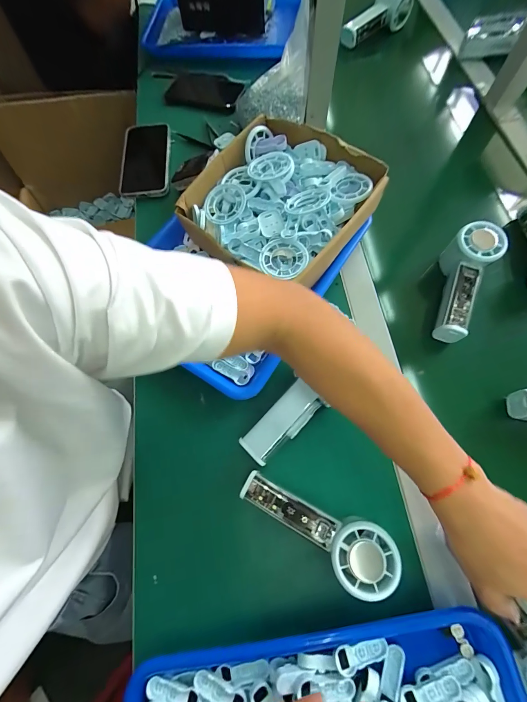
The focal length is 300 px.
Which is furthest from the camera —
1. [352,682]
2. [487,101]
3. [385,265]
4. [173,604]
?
[385,265]

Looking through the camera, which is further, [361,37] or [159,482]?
[361,37]

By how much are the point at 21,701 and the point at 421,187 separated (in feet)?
5.683

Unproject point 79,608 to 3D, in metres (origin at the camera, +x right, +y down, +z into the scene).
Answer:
(-0.226, 0.316, 0.364)

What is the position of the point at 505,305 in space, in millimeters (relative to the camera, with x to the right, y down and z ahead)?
(359, -68, 440)

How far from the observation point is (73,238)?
0.160 m

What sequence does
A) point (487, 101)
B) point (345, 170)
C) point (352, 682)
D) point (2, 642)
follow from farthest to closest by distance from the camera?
point (487, 101) → point (345, 170) → point (352, 682) → point (2, 642)

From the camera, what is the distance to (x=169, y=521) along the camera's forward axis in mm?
348

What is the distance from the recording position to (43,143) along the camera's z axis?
2.339 feet

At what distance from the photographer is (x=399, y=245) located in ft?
2.755

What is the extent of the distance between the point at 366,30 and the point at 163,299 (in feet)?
2.571

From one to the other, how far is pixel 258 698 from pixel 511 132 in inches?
32.87

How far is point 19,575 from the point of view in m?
0.206

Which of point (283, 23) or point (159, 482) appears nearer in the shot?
point (159, 482)

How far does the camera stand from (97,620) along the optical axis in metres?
0.381

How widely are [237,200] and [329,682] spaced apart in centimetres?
50.7

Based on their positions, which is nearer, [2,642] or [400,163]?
[2,642]

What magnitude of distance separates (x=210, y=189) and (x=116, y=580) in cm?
52.1

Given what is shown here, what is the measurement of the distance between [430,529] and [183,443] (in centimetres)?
29.9

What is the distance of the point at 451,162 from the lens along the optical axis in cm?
61.9

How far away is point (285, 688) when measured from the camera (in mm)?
250

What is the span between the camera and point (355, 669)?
0.256 metres

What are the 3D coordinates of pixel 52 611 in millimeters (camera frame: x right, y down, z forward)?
(-189, 234, 266)
